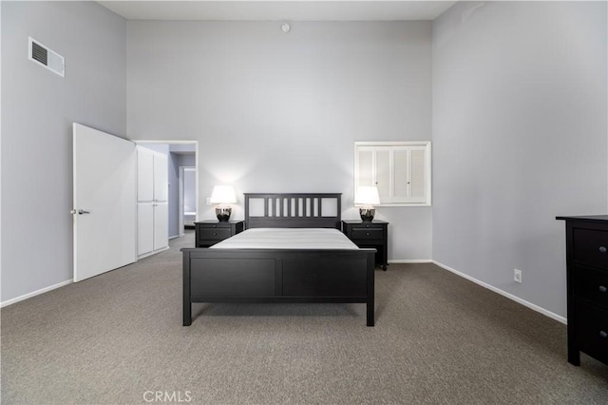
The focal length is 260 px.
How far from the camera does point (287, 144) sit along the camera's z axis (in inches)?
173

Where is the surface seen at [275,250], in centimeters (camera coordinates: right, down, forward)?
(-25, 42, 227)

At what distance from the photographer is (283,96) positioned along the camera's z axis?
4371 mm

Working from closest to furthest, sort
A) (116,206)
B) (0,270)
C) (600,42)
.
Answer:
(600,42), (0,270), (116,206)

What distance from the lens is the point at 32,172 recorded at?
291cm

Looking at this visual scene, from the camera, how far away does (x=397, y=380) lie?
1574 millimetres

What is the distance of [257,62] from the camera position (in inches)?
172

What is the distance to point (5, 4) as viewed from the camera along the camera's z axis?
8.74ft

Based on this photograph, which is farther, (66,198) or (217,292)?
(66,198)

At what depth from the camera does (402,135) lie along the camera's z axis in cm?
439

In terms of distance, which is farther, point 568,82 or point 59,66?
point 59,66

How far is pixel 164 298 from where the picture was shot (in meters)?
2.87

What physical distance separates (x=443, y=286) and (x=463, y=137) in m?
2.07

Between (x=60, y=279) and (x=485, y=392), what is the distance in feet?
14.6

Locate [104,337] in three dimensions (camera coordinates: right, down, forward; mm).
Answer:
(-1586, 1074, 2051)

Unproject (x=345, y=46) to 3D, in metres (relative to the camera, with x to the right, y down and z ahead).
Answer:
(0.70, -2.63, 4.36)

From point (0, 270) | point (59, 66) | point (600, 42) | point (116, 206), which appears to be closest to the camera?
point (600, 42)

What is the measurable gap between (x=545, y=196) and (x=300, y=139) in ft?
10.5

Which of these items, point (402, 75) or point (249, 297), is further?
point (402, 75)

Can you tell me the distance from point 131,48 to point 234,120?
2102 millimetres

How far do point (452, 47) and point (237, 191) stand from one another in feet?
13.1

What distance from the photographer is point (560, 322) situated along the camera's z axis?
7.50 feet

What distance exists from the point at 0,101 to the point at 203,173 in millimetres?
2304
